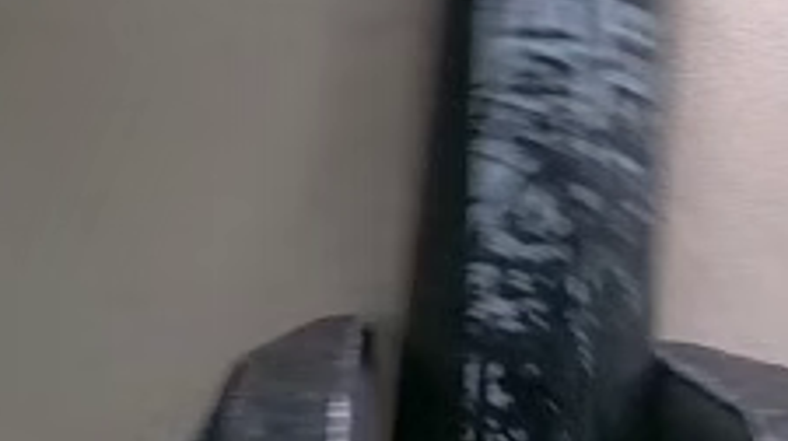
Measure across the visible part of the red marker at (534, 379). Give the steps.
Real size: about 1.6 cm
Endpoints: (399, 372), (647, 386)
Size in the image = sqrt((647 - 399)^2 + (386 - 372)^2) = 248 px
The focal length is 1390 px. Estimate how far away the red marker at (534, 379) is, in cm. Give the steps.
Distance from the camera = focal length * real size / size in the image = 1390 * 1.6 / 248 = 9.0 cm
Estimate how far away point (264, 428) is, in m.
0.08
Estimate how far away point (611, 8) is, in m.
0.10
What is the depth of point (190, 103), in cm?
10.9
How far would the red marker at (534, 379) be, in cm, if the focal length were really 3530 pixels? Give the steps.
Distance from the camera = focal length * real size / size in the image = 3530 * 1.6 / 248 = 22.8 cm
